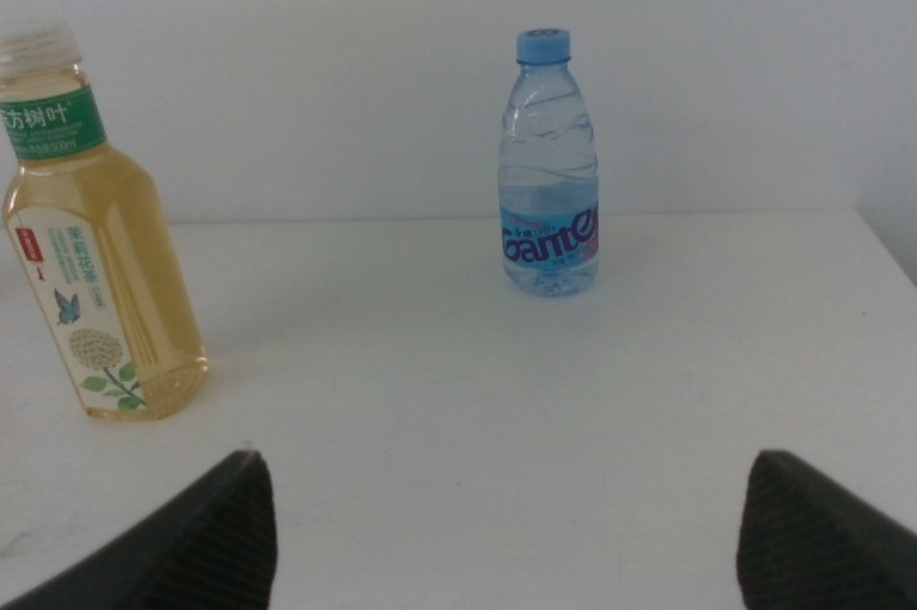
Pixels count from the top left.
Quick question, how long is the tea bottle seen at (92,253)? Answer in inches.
7.9 inches
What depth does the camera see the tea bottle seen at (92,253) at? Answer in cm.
36.9 centimeters
